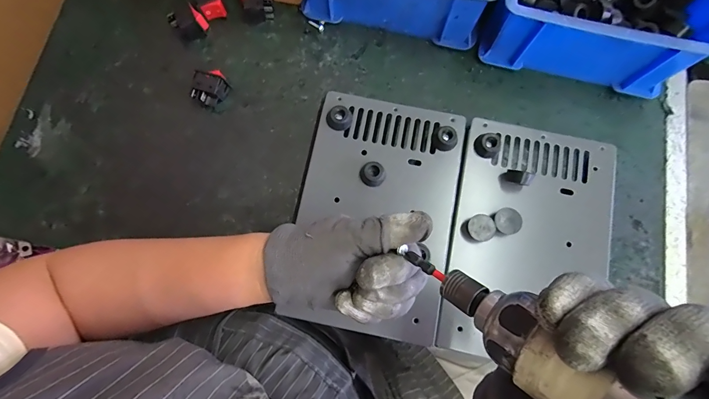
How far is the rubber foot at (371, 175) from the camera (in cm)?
34.3
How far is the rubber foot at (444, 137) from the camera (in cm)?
35.1
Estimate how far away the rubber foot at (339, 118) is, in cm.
35.6
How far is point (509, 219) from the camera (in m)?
0.324
